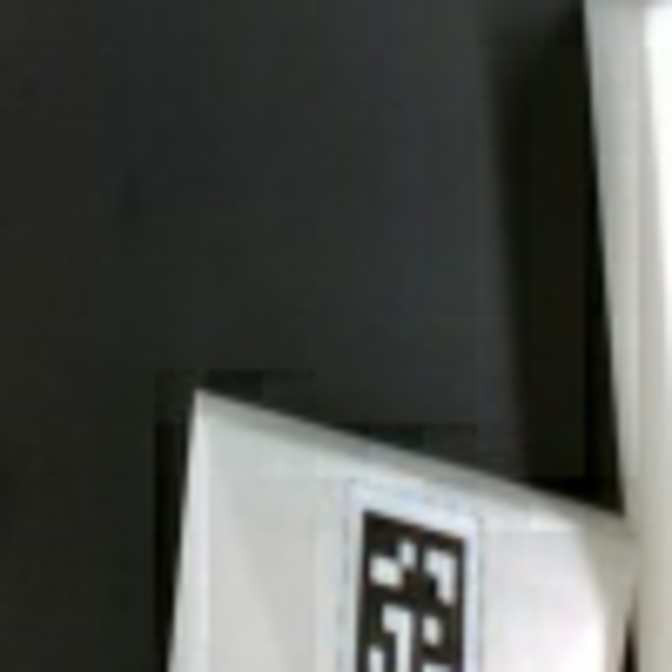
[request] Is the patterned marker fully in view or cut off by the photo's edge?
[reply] Cut off at the bottom
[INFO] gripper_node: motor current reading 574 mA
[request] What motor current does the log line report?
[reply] 574 mA
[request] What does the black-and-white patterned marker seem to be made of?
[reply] Printed paper or a sticker
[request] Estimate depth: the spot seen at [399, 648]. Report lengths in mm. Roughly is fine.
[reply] 195 millimetres, roughly.
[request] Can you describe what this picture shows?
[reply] A blurry close-up shows a pale, angular object with a black-and-white square-patterned marker on it, against a dark background with a bright white strip along the right.
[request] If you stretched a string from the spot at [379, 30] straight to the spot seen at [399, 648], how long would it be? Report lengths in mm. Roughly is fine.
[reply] Around 64 millimetres.
